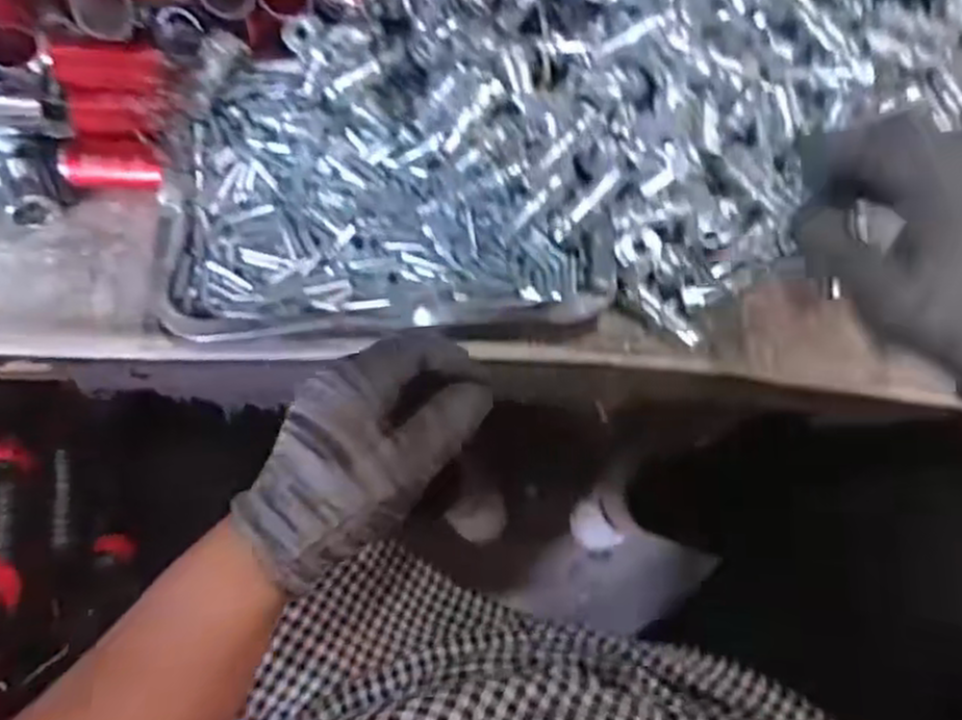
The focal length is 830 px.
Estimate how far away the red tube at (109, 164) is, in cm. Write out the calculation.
Edge pixels: (57, 164), (159, 164)
Physical size ≈ 6.1 cm
Size in the image = 159 - 57 = 102 px
Distance from the camera = focal length * physical size / size in the image = 830 * 6.1 / 102 = 49.6 cm
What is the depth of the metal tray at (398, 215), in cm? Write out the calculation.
Edge pixels: (157, 249), (612, 229)
Physical size ≈ 25.9 cm
Size in the image = sqrt((612 - 157)^2 + (249 - 229)^2) = 455 px
Distance from the camera = focal length * physical size / size in the image = 830 * 25.9 / 455 = 47.2 cm
